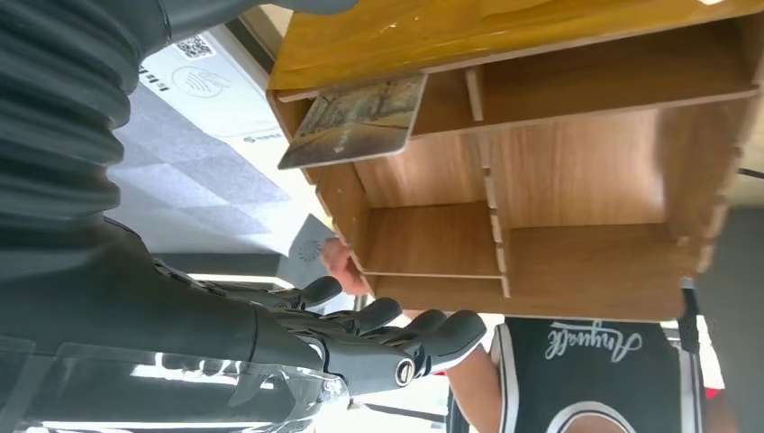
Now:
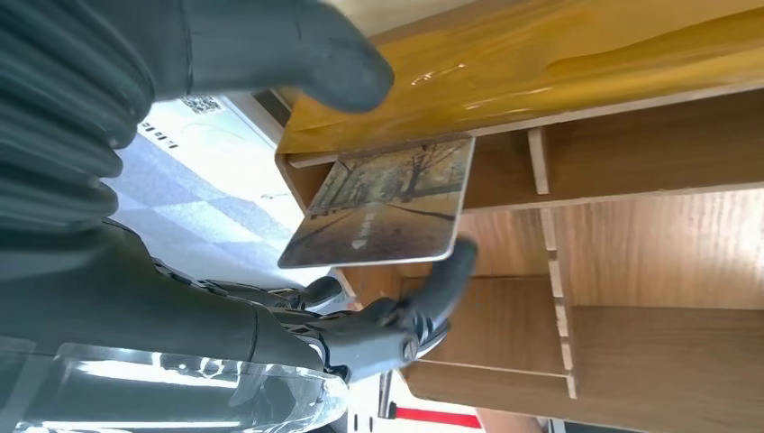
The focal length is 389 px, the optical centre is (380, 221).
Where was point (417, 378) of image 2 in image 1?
[384, 291]
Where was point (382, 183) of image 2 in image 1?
[356, 109]
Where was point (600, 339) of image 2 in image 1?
[530, 252]
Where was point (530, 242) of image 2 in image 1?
[475, 172]
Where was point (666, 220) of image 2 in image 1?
[578, 151]
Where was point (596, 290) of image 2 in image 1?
[529, 214]
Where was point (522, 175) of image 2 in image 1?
[465, 108]
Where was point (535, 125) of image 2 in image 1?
[473, 64]
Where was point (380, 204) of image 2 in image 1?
[354, 123]
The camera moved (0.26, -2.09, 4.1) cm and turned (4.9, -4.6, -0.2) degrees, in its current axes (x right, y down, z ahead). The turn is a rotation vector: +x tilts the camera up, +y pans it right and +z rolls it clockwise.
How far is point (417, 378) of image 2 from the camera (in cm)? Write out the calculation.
Same point in image 1: (384, 291)
Lens distortion: small
Corrected for the turn = (384, 291) rotated by (-4.9, 4.6, 0.2) degrees = (415, 326)
Shift in y = 326 - 378 = -52 px
Pixels from centre = 326 - 221 = 105 px
Depth = (focal length × move down - pixels from centre × move ahead) / shift = (389 × (-2.09) - 105 × 4.1) / (-52) = (-813.01 - 430.5) / (-52) = -1243.51 / (-52) = 23.9 cm
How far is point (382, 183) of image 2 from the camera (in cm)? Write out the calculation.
Same point in image 1: (356, 109)
Lens distortion: small
Corrected for the turn = (356, 109) rotated by (-4.9, 4.6, 0.2) degrees = (388, 144)
Shift in y = 144 - 183 = -39 px
Pixels from centre = 144 - 221 = -77 px
Depth = (focal length × move down - pixels from centre × move ahead) / shift = (389 × (-2.09) - (-77) × 4.1) / (-39) = (-813.01 - (-315.7)) / (-39) = -497.31 / (-39) = 12.8 cm
